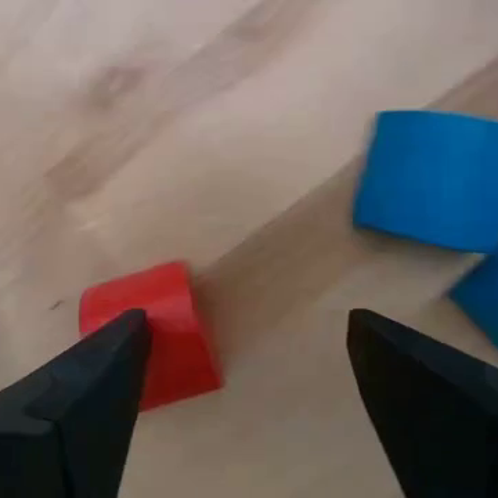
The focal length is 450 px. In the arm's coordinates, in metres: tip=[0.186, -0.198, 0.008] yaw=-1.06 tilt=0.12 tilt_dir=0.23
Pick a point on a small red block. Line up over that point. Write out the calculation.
Small red block: at (159, 329)
Where the gripper would land: (234, 303)
Error right in the picture ~ -0.020 m
Error up in the picture ~ 0.001 m
Picture right, in the arm's axes = (cos(yaw), sin(yaw)) = (cos(-1.06), sin(-1.06)) = (0.489, -0.872)
Picture up, in the arm's axes = (-sin(yaw), cos(yaw)) = (0.872, 0.489)
Move = error right * picture right + error up * picture up = -0.020 * (0.489, -0.872) + 0.001 * (0.872, 0.489) = (-0.009, 0.018) m
New position = tip + move = (0.186, -0.198) + (-0.009, 0.018) = (0.177, -0.180) m
Length of the move = sqrt((-0.009)**2 + 0.018**2) = 0.02012 m
Lined up before the move (within 0.02 m)? 0.02012 >= 0.02, so no
